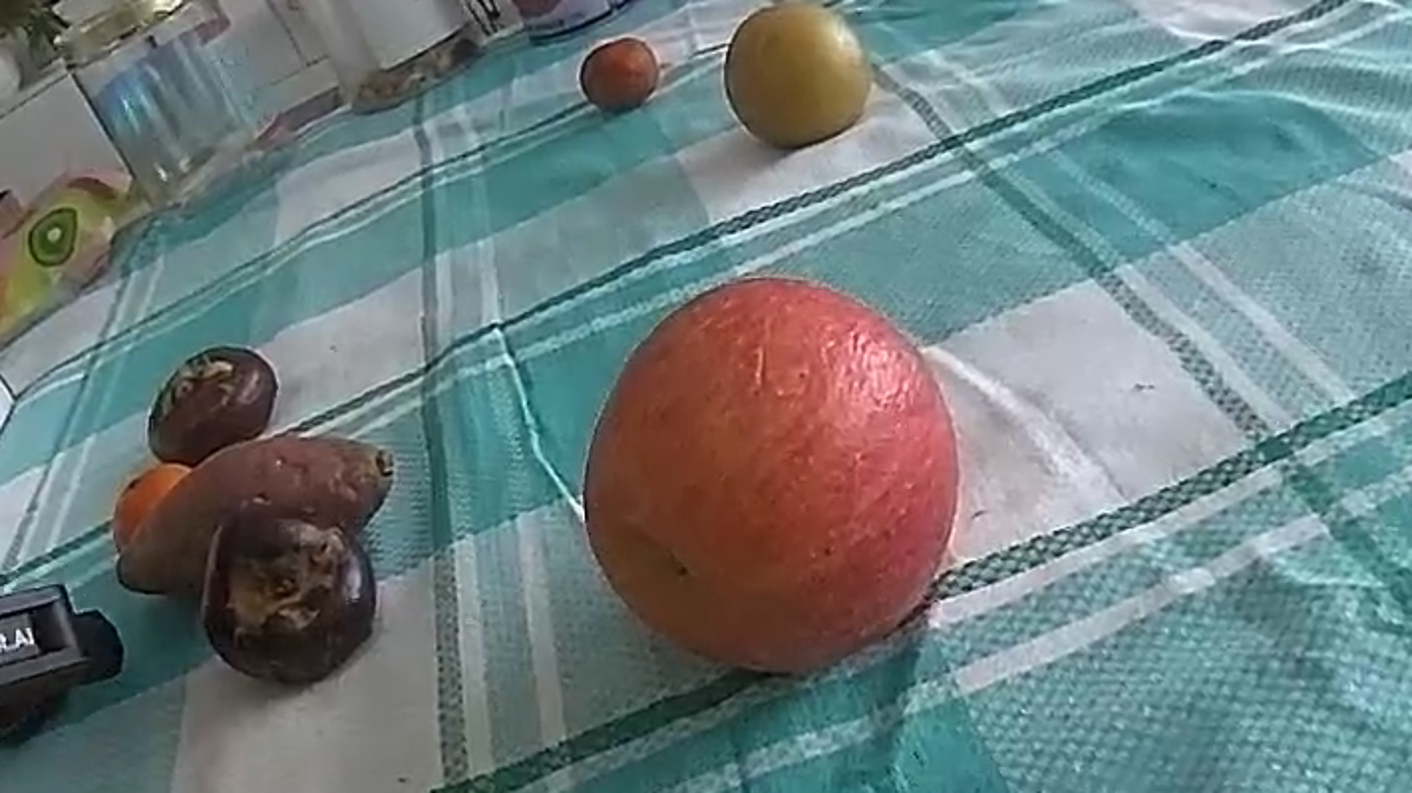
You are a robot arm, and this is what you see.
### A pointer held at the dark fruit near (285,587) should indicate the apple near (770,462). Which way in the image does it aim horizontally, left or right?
Right.

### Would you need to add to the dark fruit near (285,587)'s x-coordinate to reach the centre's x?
Yes.

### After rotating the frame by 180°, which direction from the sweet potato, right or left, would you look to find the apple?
Left.

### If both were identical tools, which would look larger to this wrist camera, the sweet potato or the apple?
The apple.

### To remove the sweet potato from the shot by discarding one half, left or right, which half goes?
Left.

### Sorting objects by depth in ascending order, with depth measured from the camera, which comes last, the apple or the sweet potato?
The sweet potato.

